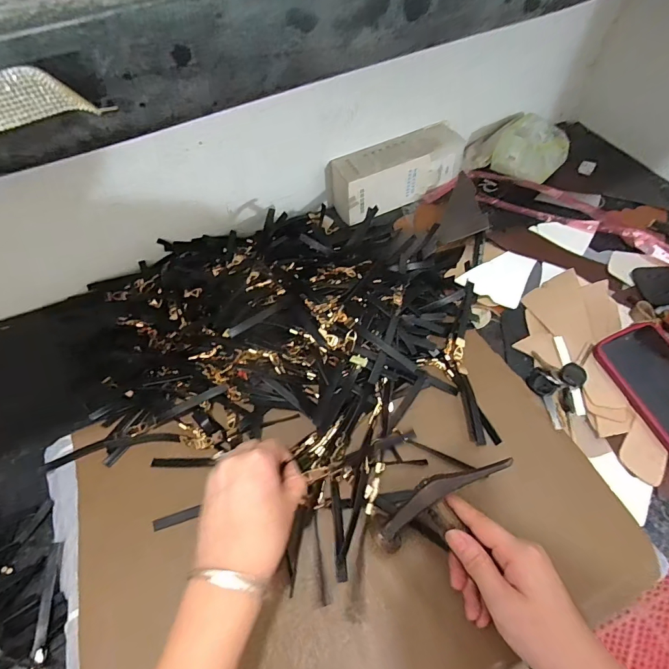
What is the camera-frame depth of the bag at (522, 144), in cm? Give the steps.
Edge pixels: (468, 139), (568, 156)
True size across the line of sight ≈ 17.5 cm
Size in pixels = sqrt((568 - 468)^2 + (156 - 139)^2) = 101 px
Focal length ≈ 400 px
Depth = focal length * true size / size in pixels = 400 * 17.5 / 101 = 69.3 cm
